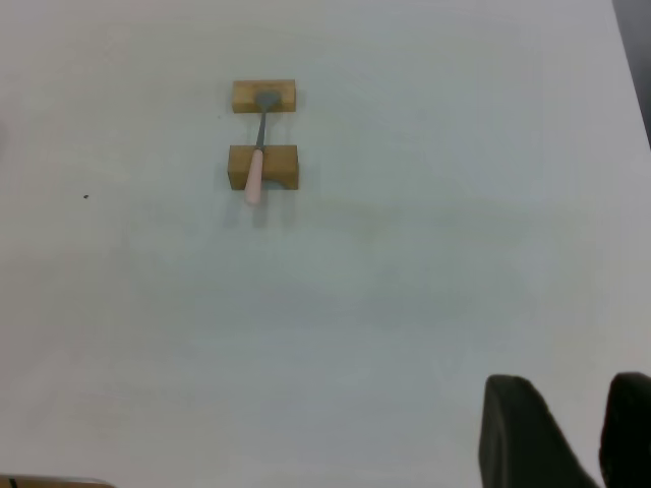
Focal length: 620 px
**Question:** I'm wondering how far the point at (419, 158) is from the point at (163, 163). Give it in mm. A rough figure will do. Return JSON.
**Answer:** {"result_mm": 235}

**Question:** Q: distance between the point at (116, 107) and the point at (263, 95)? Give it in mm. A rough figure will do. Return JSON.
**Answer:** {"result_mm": 144}

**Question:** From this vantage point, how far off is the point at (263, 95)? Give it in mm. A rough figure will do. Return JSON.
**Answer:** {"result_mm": 588}

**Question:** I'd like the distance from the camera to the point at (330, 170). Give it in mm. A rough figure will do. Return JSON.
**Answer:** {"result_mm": 563}

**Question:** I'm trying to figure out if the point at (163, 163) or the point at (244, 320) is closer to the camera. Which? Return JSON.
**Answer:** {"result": "point at (244, 320)"}

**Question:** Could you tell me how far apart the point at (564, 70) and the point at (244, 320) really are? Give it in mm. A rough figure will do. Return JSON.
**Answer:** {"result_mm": 399}

